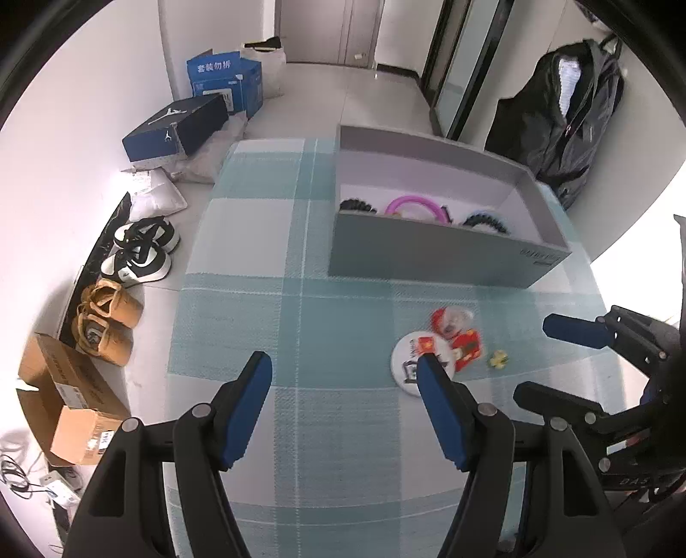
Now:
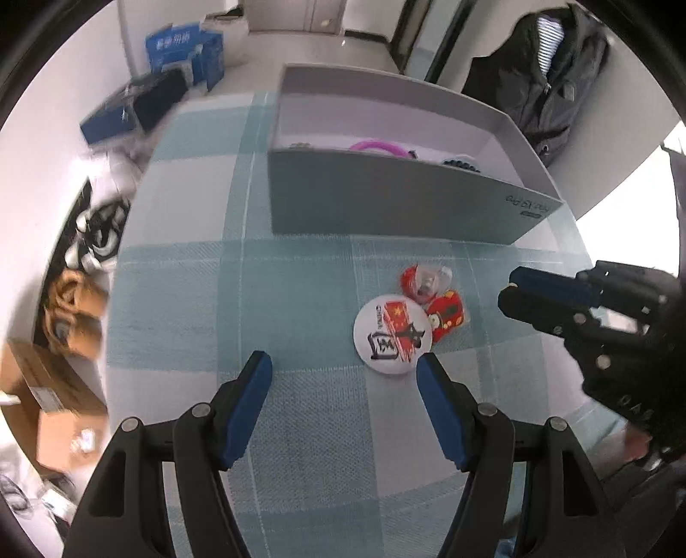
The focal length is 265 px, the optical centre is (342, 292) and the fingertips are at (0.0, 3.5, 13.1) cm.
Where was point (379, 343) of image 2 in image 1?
[412, 370]
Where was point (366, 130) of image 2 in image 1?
[407, 184]
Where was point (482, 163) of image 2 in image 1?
[504, 214]
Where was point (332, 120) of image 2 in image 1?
[378, 175]
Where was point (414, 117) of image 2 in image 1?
[447, 173]
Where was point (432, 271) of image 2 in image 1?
[457, 313]
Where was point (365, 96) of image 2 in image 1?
[407, 155]
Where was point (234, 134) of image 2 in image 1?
[289, 179]
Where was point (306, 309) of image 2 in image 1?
[353, 339]
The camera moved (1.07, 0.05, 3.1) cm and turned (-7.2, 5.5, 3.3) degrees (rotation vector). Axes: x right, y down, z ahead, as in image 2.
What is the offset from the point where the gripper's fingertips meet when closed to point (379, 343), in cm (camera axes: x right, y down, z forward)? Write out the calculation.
Match in image 1: (412, 370)
Lens distortion: too large to triangulate
Depth ≈ 12.9 cm
Right of the camera = (x - centre x) * depth / focal length = (379 - 342) * 12.9 / 265 = 1.8 cm
Down from the camera = (y - centre y) * depth / focal length = (343 - 292) * 12.9 / 265 = 2.5 cm
From the fingertips = (right, down, depth) - fingertips = (1.8, 2.5, 12.9) - (0.0, 3.5, 13.1) = (1.8, -1.0, -0.2) cm
Between the fingers? yes
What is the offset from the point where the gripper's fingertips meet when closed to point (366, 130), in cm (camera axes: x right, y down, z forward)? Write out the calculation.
Match in image 1: (407, 184)
Lens distortion: too large to triangulate
Depth ≈ 17.7 cm
Right of the camera ≈ 1.9 cm
Down from the camera ≈ -12.6 cm
From the fingertips = (right, down, depth) - fingertips = (1.9, -12.6, 17.7) - (0.0, 3.5, 13.1) = (1.9, -16.1, 4.6) cm
Between the fingers? no
